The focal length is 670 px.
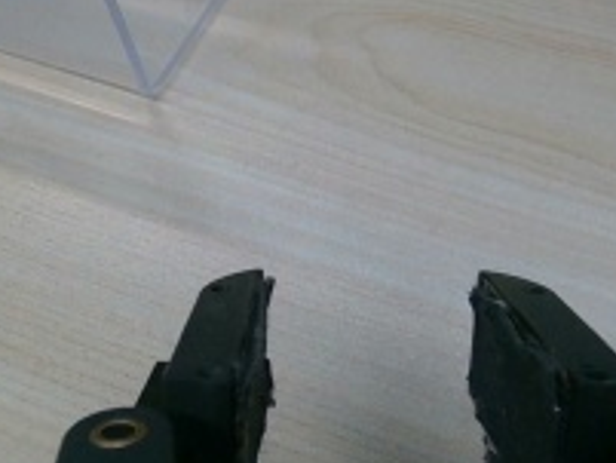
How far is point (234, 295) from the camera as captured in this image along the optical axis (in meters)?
0.09

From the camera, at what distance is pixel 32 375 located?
5.61 inches

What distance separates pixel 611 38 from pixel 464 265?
79mm

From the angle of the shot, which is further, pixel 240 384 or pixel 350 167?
pixel 350 167

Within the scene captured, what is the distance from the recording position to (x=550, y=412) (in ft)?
0.24

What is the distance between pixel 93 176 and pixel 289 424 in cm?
8.0

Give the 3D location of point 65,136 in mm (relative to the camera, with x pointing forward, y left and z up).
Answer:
(175, 63, 24)

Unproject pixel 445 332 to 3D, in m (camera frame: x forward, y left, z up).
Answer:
(0.141, -0.029, -0.022)

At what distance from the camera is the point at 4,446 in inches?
5.32

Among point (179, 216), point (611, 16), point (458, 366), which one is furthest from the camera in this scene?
point (611, 16)

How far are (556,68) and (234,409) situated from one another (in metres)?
0.14

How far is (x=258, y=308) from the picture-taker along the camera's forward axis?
9.1cm

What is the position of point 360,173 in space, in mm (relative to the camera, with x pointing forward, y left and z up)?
(163, -13, 14)

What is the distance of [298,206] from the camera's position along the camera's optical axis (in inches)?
6.27

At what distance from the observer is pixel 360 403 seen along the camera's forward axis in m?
0.14

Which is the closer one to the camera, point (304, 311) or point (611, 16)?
point (304, 311)

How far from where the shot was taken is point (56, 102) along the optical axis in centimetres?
18.0

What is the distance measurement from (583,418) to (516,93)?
0.12 meters

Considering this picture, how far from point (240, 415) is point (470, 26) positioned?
14.4cm

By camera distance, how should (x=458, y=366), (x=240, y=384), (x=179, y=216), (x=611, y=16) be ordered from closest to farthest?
1. (x=240, y=384)
2. (x=458, y=366)
3. (x=179, y=216)
4. (x=611, y=16)

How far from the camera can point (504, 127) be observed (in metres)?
0.17

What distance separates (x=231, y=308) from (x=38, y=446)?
0.07 m
